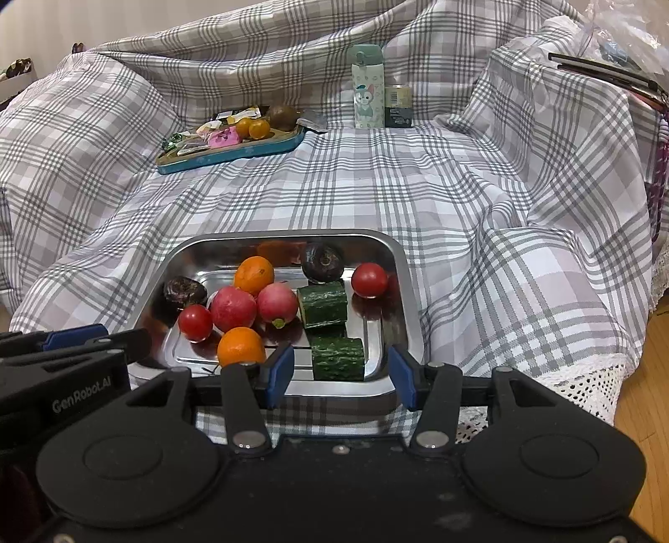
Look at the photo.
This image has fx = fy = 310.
Compared with the spot at pixel <117, 234>, the spot at pixel <325, 81> is farther from the lens by 22.5 cm.
The distance separating the spot at pixel <499, 166> and the spot at pixel <168, 366> is roughly 52.2 cm.
From the look of it, the spot at pixel <499, 166> is 43.7 cm from the camera.
In this image, the depth of the spot at pixel <587, 349> is roughly 13.0 cm.
Between the spot at pixel <168, 366> and the spot at pixel <572, 245>, the greater distance from the camera belongs to the spot at pixel <168, 366>.
The scene depth at the spot at pixel <502, 206> is 28.9 cm.
The 3D distance between the spot at pixel <572, 245> and the spot at pixel <587, 349> comes to 11.3 cm.
